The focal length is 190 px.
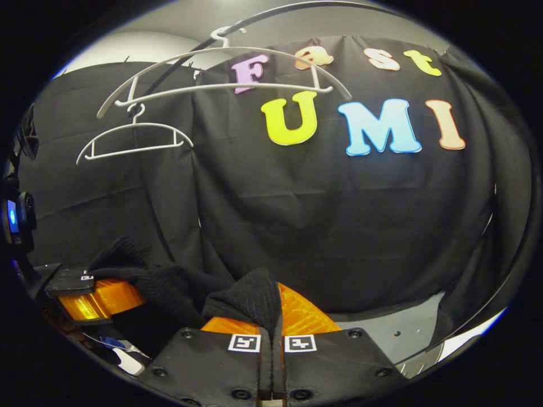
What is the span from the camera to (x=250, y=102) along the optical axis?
87.9 centimetres

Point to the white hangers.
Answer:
[216,73]

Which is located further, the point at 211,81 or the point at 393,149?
the point at 211,81

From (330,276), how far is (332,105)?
0.942 meters

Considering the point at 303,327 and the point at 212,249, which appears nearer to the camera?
the point at 303,327

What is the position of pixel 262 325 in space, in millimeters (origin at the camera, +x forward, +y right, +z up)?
(79, -5, -77)

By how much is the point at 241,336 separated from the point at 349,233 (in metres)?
0.790

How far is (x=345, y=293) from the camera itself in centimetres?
80.4

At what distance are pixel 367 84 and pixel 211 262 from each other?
139.9 centimetres

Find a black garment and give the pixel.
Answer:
[241, 299]

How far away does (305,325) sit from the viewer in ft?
0.253

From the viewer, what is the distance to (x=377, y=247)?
71.1cm

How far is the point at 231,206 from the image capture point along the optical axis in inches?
38.65

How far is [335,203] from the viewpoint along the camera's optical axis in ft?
2.520

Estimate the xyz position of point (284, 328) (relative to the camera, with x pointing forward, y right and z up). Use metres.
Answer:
(0.076, 0.007, -0.077)

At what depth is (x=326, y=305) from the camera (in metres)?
0.858

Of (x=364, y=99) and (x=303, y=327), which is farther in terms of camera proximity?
(x=364, y=99)

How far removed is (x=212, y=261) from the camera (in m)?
1.023

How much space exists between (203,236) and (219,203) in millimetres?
262
